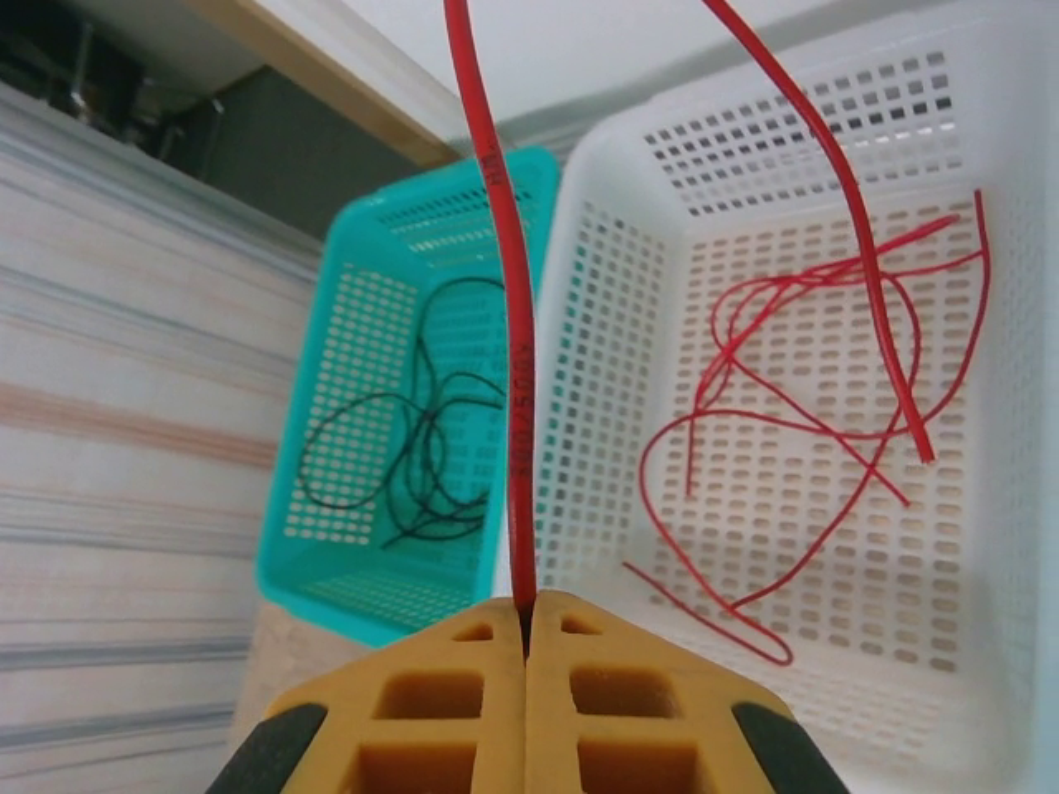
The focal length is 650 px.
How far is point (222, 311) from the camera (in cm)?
74.0
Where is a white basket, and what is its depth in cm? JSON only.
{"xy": [920, 679], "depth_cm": 32.0}
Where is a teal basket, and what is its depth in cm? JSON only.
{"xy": [336, 566], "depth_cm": 56.7}
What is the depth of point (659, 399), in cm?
45.2
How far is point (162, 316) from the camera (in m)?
0.690
